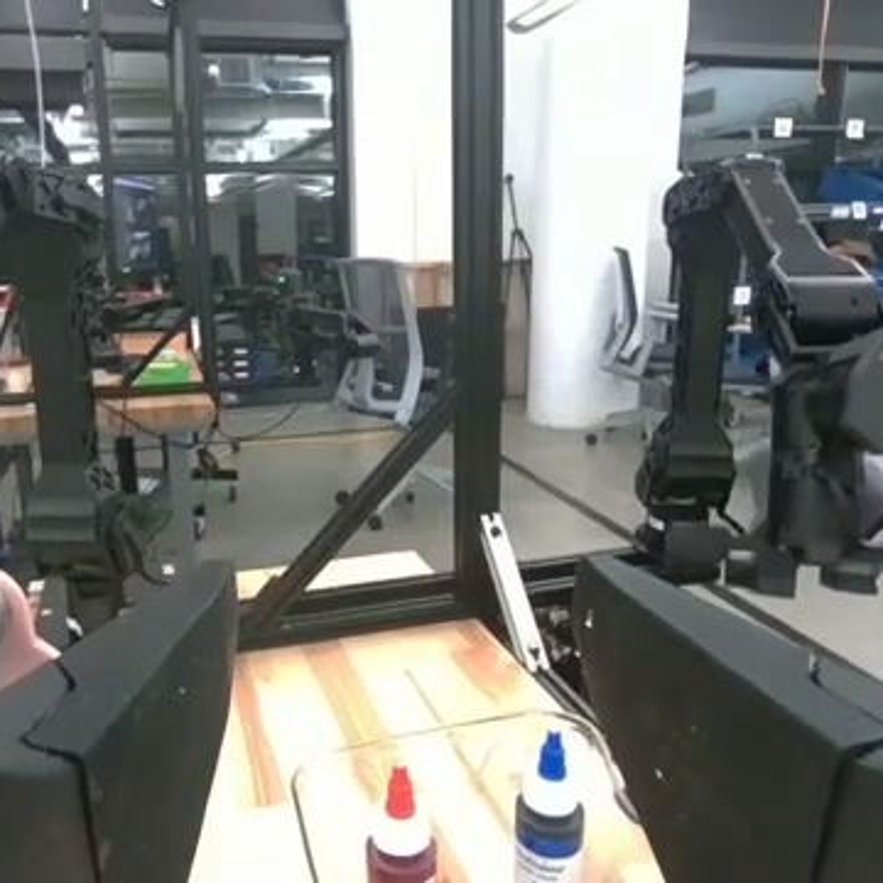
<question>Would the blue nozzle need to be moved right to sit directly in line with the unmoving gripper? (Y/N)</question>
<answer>N</answer>
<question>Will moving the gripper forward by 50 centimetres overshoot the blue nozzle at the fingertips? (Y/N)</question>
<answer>Y</answer>
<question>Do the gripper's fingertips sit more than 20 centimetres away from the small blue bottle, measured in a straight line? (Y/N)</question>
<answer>Y</answer>
